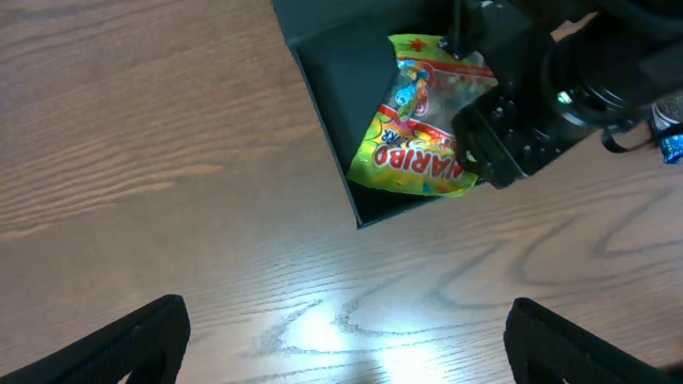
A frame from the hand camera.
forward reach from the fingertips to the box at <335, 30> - 11.2in
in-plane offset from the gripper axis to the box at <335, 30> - 0.3in left, 2.6in up
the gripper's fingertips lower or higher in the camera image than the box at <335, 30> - lower
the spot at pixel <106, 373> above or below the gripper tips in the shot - below
